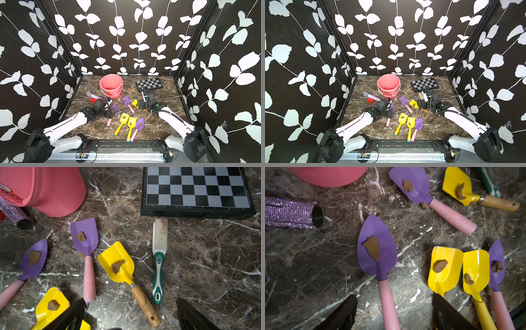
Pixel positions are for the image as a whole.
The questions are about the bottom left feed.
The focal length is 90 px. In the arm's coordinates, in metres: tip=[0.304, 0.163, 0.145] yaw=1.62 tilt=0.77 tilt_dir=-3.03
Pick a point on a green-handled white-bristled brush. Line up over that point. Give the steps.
Green-handled white-bristled brush: at (158, 265)
Where the gripper would land: (132, 291)
Gap right in the image: about 0.063 m
Gap up in the image: about 0.054 m
Image right, in the arm's axes = (cos(yaw), sin(yaw)) = (cos(1.62), sin(1.62)) = (-0.049, 0.999)
Image up, in the arm's axes = (-sin(yaw), cos(yaw)) = (-0.999, -0.049)
Move = gap right * image right + gap up * image up = 0.063 * (-0.049, 0.999) + 0.054 * (-0.999, -0.049) = (-0.057, 0.060) m
New position = tip + move = (0.304, 0.163) + (-0.057, 0.060) = (0.247, 0.223) m
Length of the move = sqrt((-0.057)^2 + 0.060^2) = 0.083 m
Lined up already (within 0.02 m)? 0.083 >= 0.02, so no
